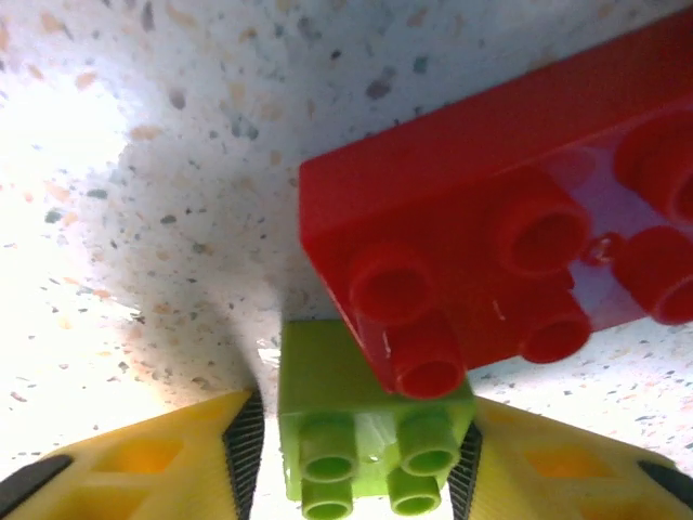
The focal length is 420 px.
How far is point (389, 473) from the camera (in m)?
0.08
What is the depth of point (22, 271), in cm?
6.6
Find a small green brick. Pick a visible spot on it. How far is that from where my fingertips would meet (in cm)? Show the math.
Where the fingertips would meet: pixel (352, 414), depth ≈ 9.3 cm
Small green brick: pixel (357, 441), depth ≈ 6.9 cm
Forward = object depth − fingertip depth = 6.9 − 9.3 = -2.4 cm
Right of the fingertips ≈ 0.1 cm
Down from the fingertips ≈ -0.5 cm
Straight-line distance = √(forward² + right² + down²) = √((-2.4)² + 0.1² + (-0.5)²) = 2.5 cm
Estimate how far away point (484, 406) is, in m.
0.08
